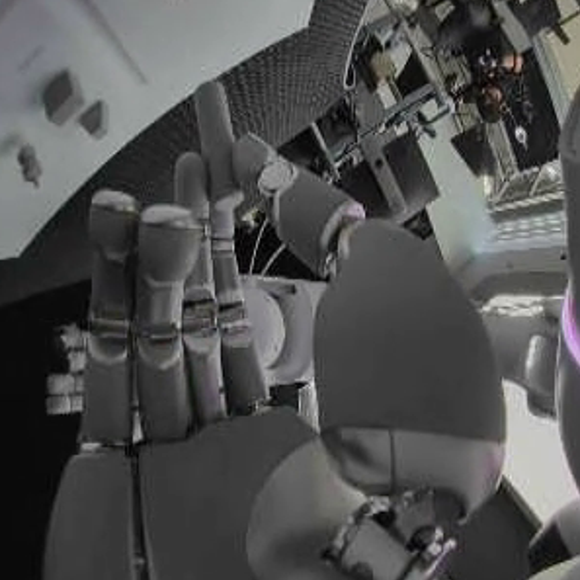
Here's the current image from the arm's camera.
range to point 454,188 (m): 2.84
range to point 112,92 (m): 0.14
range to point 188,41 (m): 0.15
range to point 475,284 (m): 2.68
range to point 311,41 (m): 0.25
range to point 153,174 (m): 0.30
